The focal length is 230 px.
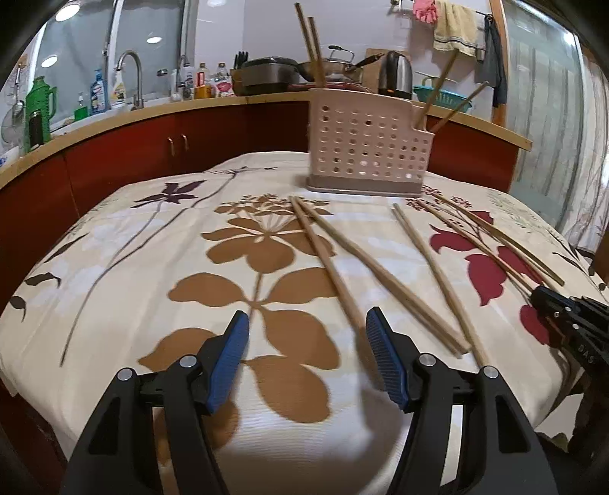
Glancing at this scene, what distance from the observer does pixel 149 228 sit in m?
0.234

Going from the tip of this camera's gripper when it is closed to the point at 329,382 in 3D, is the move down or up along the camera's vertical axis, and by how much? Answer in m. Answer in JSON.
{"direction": "down", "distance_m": 0.031}

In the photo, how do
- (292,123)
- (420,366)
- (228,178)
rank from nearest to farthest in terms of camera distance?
(420,366) < (228,178) < (292,123)

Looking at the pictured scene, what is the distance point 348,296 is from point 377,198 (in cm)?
20.2

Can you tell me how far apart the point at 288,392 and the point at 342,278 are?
96 mm

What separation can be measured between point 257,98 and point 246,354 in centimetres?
102.8

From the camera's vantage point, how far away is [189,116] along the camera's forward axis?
25.50 inches

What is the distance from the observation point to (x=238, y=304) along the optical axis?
151 millimetres

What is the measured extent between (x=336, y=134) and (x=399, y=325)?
9.66 inches

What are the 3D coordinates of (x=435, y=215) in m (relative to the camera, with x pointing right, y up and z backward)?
(0.177, 0.056, -0.282)

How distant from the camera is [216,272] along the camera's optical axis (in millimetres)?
175

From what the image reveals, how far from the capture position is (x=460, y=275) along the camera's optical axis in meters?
0.178

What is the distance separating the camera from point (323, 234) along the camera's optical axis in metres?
0.228

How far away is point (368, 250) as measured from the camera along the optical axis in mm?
208

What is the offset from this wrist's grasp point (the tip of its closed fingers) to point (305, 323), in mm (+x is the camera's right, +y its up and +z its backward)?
(0, -7, -11)

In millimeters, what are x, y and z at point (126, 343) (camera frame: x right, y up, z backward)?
(-119, -58, -112)

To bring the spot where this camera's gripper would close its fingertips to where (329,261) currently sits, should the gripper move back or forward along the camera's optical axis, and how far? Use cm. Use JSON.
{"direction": "forward", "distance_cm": 5.9}

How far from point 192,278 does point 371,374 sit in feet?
0.477

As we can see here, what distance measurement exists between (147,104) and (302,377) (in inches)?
56.90

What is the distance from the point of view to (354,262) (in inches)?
7.55

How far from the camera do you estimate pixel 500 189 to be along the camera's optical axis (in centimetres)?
56.6

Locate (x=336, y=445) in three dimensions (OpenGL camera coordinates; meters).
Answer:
(0.014, -0.086, -0.080)

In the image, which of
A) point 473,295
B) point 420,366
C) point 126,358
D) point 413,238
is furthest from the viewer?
point 413,238

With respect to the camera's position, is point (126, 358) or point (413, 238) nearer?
point (126, 358)

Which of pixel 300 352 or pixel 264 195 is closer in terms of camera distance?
pixel 300 352

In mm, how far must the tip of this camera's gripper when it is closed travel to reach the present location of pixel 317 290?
36

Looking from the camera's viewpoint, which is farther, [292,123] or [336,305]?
[292,123]
